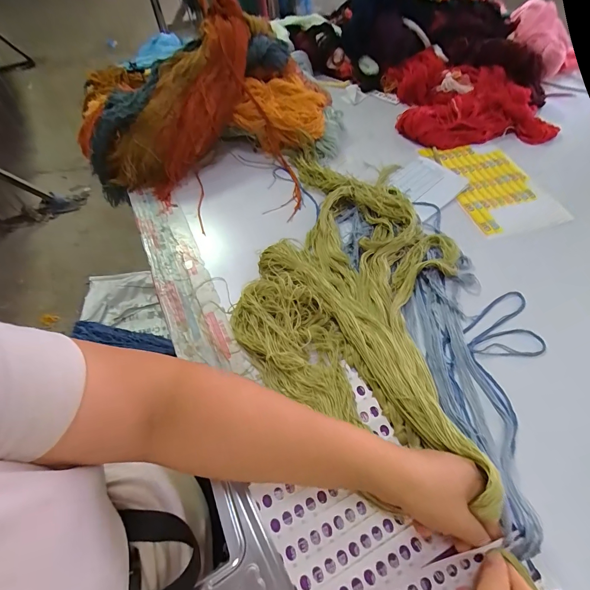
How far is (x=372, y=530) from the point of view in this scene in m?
0.33

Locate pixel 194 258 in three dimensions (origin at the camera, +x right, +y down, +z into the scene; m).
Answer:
(-0.164, -0.061, 0.542)

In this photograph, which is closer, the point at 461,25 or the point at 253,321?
the point at 253,321

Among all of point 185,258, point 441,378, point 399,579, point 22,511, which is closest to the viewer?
point 22,511

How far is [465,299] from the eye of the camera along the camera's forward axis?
1.545 ft

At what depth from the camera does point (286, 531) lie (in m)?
0.33

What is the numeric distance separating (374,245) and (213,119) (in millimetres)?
379

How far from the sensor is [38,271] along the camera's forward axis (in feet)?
5.08

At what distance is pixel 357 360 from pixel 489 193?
413mm

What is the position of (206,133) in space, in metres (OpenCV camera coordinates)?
(-0.173, -0.316, 0.647)

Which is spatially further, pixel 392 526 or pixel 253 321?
pixel 253 321

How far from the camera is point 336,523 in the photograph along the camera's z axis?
13.08 inches

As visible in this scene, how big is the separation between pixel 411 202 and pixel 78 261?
1536 millimetres

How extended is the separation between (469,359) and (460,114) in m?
0.51

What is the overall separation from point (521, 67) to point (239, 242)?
0.69 meters

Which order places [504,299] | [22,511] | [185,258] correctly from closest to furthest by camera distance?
[22,511]
[504,299]
[185,258]

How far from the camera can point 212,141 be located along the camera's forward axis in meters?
0.66

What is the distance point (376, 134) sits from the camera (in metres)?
0.73

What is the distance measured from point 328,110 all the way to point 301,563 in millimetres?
734

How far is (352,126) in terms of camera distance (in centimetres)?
74.8

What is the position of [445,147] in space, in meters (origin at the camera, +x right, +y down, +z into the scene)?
(0.307, -0.300, 0.672)

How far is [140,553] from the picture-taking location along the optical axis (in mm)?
292

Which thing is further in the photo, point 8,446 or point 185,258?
point 185,258
